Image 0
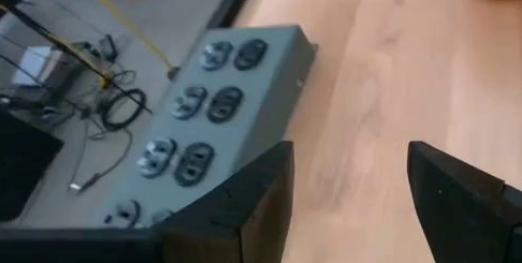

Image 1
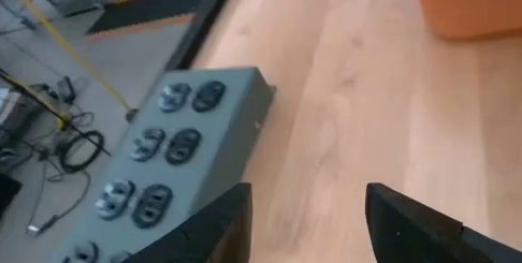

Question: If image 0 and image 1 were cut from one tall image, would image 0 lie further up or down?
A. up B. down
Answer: B

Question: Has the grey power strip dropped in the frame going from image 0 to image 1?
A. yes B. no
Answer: A

